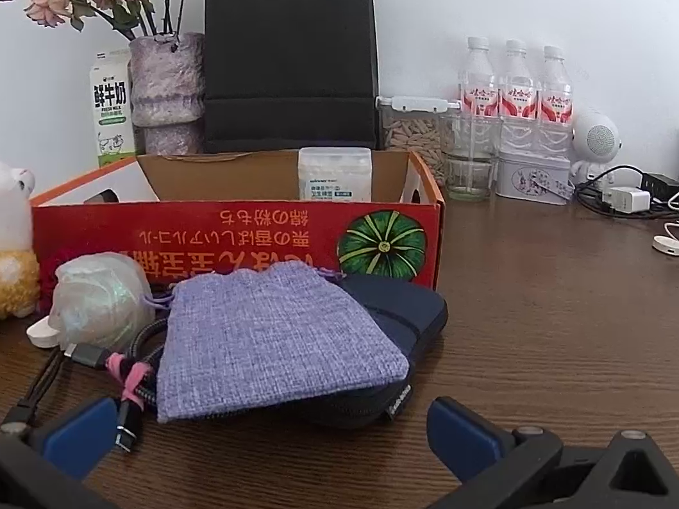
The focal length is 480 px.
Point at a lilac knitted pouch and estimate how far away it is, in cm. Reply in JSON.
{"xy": [249, 340], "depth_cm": 20.0}
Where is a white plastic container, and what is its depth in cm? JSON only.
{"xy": [338, 175], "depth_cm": 40.3}
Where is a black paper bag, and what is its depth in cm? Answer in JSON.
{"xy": [292, 74], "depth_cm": 62.4}
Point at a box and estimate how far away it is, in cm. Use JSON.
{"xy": [209, 213], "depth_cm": 31.4}
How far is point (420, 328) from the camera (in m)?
0.236
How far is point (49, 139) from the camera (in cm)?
90.4
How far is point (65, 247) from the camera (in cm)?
34.9
